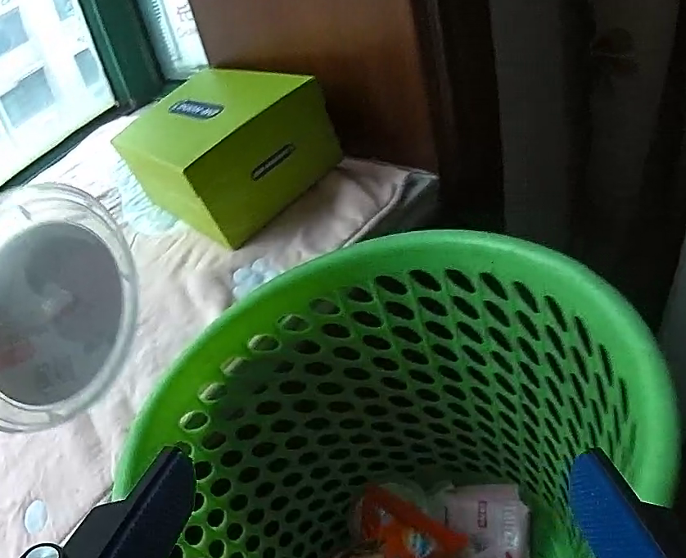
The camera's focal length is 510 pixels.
[request] In terms of depth, which comes first from the camera: the surface at (322, 542) or the surface at (235, 428)?
[reply] That would be the surface at (235, 428).
[request] quick check: the surface at (363, 215) or the surface at (263, 546) closer to cam?
[reply] The surface at (263, 546) is in front.
[request] How far is it from the surface at (263, 546) over to the surface at (235, 428) in mm? Roughly is fine.
[reply] Around 82 mm, point to point.
[request] Camera distance of the surface at (14, 42) in mm? Roughly is fine.
[reply] Roughly 710 mm from the viewpoint.
[request] Please report the distance between the lens and the surface at (282, 337). (in mm) Roughly is fine.
[reply] 328 mm.
[request] From the viewpoint of this shot, is the surface at (109, 107) under 700 mm away? Return a boolean.
[reply] false
